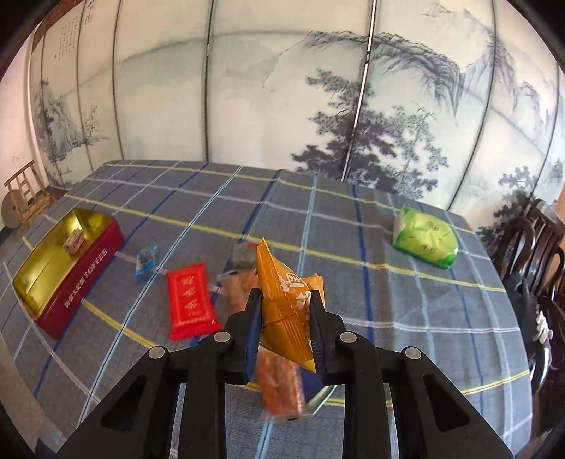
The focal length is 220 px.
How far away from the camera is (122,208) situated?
397mm

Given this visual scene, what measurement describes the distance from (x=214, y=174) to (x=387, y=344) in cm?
53.4

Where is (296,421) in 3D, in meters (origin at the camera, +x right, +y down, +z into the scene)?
(0.013, 0.186, 0.164)

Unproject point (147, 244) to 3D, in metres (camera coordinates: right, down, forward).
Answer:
(-0.237, 0.009, 0.326)

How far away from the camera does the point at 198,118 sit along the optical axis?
644 mm

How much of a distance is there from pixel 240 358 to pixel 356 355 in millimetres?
40

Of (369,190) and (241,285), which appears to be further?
(369,190)

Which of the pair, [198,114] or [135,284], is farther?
[198,114]

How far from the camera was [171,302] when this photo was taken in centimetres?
24.3

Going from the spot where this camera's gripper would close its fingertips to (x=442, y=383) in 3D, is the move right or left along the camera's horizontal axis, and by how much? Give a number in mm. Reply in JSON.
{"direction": "right", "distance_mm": 49}

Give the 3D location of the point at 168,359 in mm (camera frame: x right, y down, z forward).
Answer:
(-41, 43, 61)

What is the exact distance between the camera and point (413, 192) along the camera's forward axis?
2.276ft

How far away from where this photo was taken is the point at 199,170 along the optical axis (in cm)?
55.2

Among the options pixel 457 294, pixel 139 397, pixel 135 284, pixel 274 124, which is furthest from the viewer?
pixel 274 124

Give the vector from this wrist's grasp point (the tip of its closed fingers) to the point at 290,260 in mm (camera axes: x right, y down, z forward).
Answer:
(9, -4, 206)

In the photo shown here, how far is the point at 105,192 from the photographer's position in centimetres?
44.3

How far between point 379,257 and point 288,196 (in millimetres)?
238

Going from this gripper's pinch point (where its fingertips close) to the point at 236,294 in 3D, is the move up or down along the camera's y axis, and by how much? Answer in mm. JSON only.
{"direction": "down", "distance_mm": 32}

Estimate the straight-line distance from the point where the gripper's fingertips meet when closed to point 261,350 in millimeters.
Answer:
100

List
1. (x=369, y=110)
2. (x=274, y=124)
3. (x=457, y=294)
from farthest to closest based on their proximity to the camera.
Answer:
(x=274, y=124), (x=369, y=110), (x=457, y=294)

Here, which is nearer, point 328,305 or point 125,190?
point 328,305

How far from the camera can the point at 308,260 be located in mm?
337

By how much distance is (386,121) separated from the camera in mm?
544

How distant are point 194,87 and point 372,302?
0.801m

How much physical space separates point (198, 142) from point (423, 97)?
791mm

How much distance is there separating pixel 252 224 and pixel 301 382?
282 mm

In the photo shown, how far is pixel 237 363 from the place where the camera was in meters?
0.064
